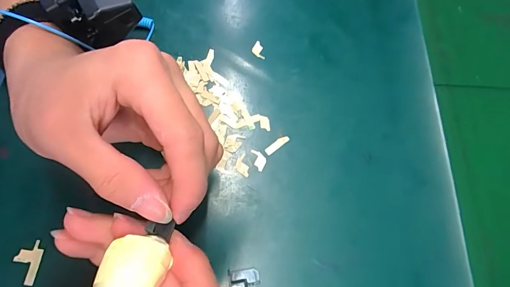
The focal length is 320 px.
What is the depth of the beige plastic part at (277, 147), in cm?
25.8
